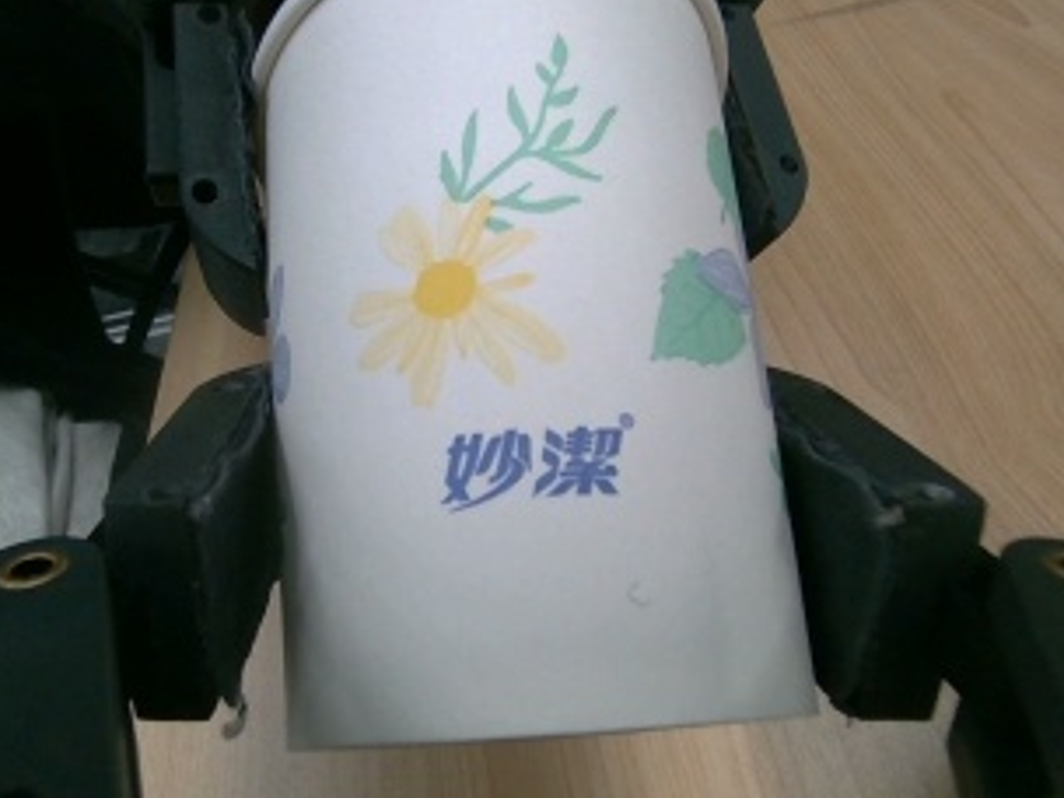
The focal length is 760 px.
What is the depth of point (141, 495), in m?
0.068
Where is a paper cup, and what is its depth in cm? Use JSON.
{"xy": [544, 586], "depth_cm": 7.2}
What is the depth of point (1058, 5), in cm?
34.7
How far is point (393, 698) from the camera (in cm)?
7.4
